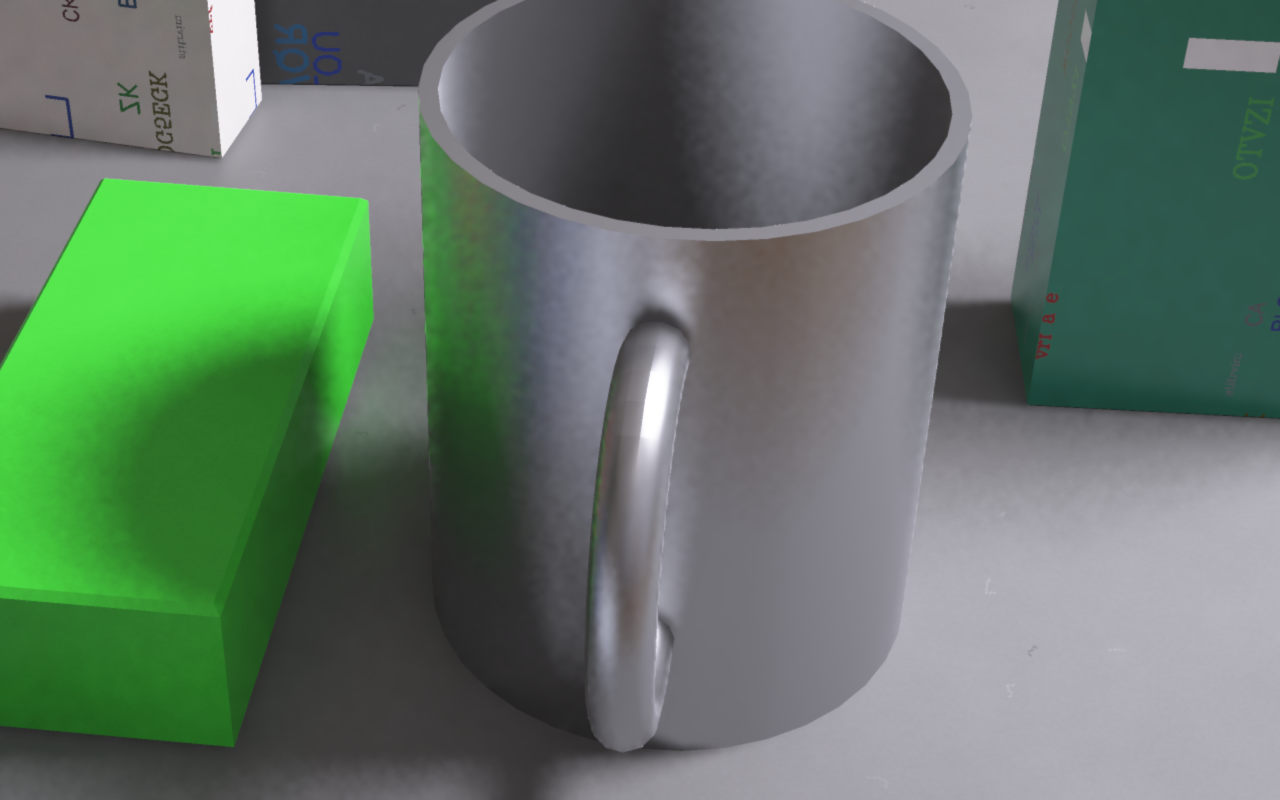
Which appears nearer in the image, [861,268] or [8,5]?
[861,268]

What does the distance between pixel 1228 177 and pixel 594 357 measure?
150mm

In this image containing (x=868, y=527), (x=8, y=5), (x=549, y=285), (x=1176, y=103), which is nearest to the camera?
(x=549, y=285)

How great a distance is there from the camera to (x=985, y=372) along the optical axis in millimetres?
456

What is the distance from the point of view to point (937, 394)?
0.449m

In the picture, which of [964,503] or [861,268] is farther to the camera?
[964,503]

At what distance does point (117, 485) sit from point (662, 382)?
111mm

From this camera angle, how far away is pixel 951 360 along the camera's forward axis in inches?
18.06

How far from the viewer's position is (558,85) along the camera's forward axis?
0.378 metres

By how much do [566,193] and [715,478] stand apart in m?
0.079

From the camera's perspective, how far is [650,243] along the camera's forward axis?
30.9cm

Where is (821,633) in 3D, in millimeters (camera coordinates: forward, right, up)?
(362, 29, -38)

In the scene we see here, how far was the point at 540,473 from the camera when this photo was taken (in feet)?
1.119

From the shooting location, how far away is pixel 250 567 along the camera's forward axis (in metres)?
0.365

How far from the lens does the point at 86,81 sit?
0.506 m

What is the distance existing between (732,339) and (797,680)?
73 mm

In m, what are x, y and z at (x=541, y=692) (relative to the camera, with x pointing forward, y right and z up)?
(0.369, -0.016, -0.048)
